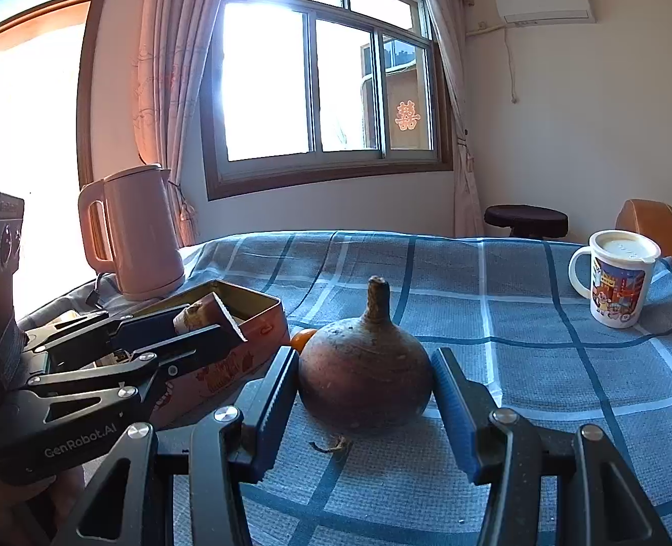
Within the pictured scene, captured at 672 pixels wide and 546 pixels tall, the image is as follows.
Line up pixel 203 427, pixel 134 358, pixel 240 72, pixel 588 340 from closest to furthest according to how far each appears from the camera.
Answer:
1. pixel 203 427
2. pixel 134 358
3. pixel 588 340
4. pixel 240 72

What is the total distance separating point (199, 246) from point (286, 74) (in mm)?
1221

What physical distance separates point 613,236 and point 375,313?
0.38 meters

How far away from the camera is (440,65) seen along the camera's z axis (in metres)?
1.91

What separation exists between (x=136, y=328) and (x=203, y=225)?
3.854 ft

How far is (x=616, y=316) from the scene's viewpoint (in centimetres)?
24.8

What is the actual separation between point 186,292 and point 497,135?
2531 millimetres

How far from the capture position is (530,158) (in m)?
1.94

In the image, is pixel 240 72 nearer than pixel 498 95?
Yes

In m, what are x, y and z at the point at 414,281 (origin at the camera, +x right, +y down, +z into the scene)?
(0.107, 0.012, 0.417)

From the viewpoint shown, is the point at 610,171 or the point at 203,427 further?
the point at 610,171

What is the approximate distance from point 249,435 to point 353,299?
33.2 cm

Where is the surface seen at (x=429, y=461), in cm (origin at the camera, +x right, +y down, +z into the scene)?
(5.8, 12.3, 16.8)

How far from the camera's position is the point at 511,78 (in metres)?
1.81

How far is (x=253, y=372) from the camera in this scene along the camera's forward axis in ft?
0.92

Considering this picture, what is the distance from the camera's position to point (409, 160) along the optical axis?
6.509ft

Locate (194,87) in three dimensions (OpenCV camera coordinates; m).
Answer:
(-0.556, -0.699, 0.941)

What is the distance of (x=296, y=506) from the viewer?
0.15 m

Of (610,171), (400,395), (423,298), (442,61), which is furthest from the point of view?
(442,61)

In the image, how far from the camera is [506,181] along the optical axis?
215.5 cm

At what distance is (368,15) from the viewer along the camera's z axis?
58.26 inches

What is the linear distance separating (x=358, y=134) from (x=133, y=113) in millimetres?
1292

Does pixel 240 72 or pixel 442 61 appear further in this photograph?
pixel 442 61
